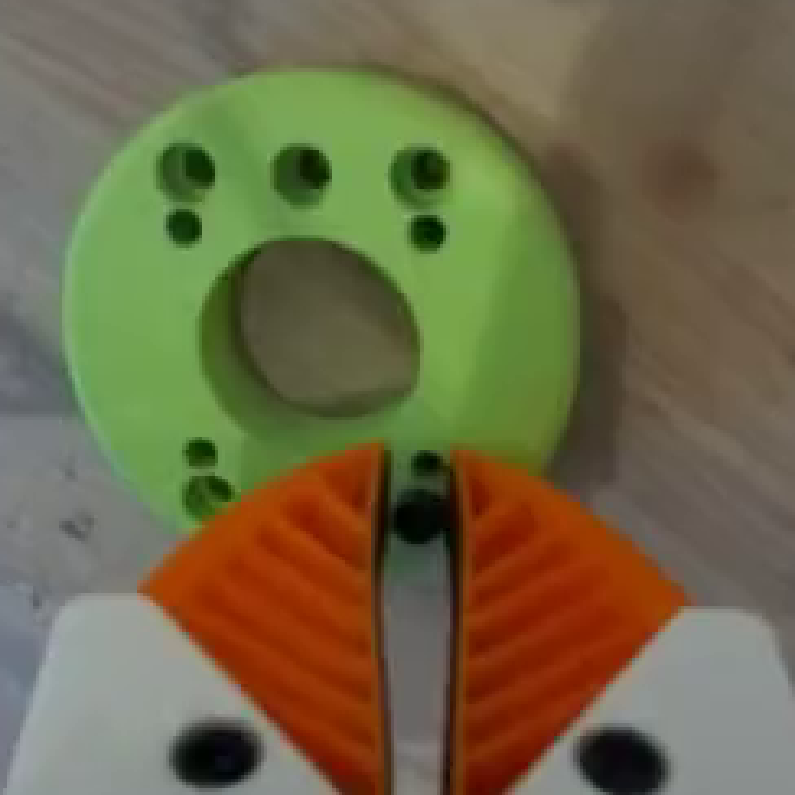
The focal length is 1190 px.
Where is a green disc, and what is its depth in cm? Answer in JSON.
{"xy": [330, 154], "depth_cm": 19.0}
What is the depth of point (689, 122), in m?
0.198
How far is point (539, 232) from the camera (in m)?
0.191
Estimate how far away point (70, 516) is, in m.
0.243
